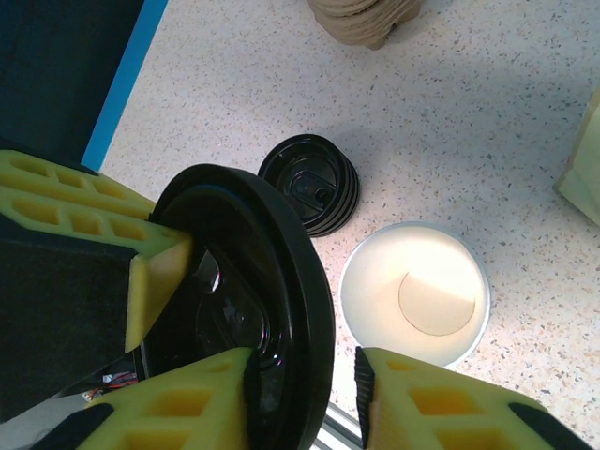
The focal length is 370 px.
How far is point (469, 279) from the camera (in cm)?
29.7
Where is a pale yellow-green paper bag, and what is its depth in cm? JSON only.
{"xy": [577, 183], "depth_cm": 22.7}
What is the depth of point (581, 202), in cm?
24.5
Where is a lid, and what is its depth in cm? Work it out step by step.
Location: (315, 178)
Endpoints: (282, 142), (348, 219)
Size in pixels = √((348 - 282)² + (219 - 142)²) = 101 px
True size ≈ 9.3 cm
Depth = focal length × true size / size in pixels = 370 × 9.3 / 101 = 34.1 cm
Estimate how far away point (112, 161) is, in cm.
56.2
